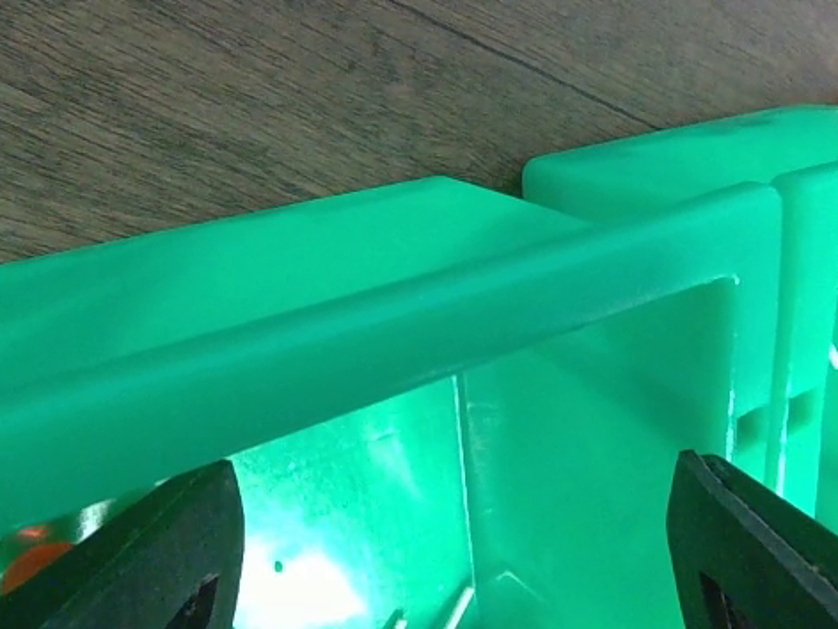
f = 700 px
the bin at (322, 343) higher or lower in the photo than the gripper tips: higher
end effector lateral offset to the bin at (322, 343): 1.2 centimeters left
